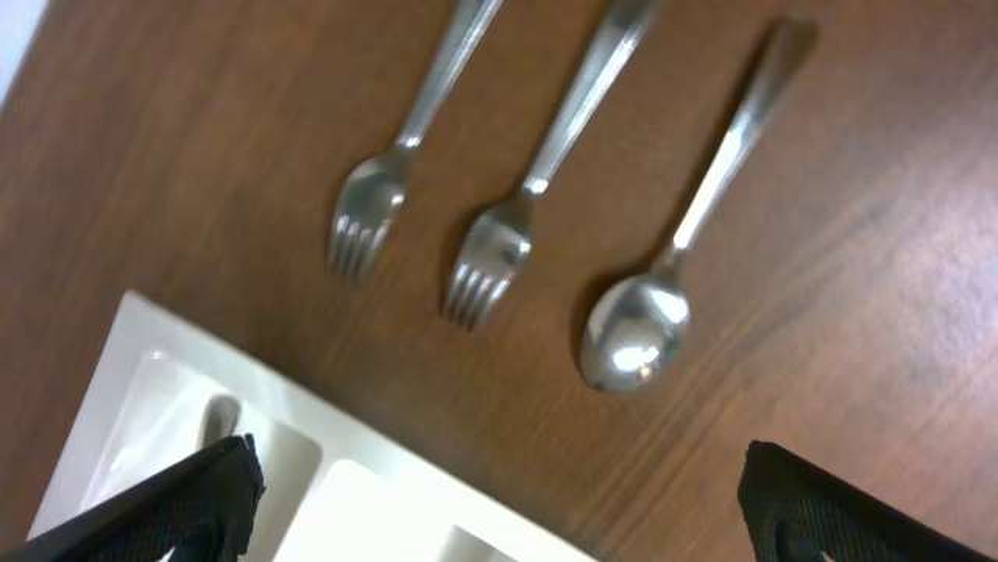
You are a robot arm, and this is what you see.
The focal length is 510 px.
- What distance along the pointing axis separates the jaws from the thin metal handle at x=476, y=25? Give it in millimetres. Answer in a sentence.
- The fingertips would draw even with the thin metal handle at x=476, y=25 after a forward move of 197mm.
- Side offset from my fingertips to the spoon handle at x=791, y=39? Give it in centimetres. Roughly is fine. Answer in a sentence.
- The left/right displacement of the spoon handle at x=791, y=39 relative to the tool tip is 13cm to the right.
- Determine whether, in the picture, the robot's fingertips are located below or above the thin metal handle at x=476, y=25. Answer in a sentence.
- In the picture, the robot's fingertips are below the thin metal handle at x=476, y=25.
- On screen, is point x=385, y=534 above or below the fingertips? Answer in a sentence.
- Point x=385, y=534 appears below the fingertips in the 2D image.
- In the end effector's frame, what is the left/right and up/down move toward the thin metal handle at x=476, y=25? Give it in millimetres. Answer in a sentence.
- Aligning the claw with the thin metal handle at x=476, y=25 in the end effector's frame takes 10mm to the left and 81mm up.
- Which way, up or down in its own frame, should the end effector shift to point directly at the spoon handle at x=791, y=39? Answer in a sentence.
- For pointing at the spoon handle at x=791, y=39, the required vertical shift in the gripper's own frame is up.
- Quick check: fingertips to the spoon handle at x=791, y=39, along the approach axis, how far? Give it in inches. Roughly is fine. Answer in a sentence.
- For the fingertips to be even with the spoon handle at x=791, y=39, the arm must advance 7in.
